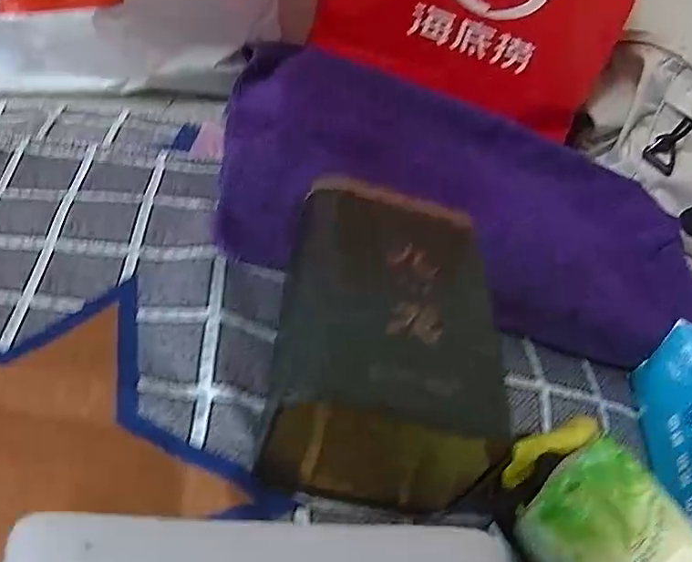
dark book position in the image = (387, 332)
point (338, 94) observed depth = 0.39 m
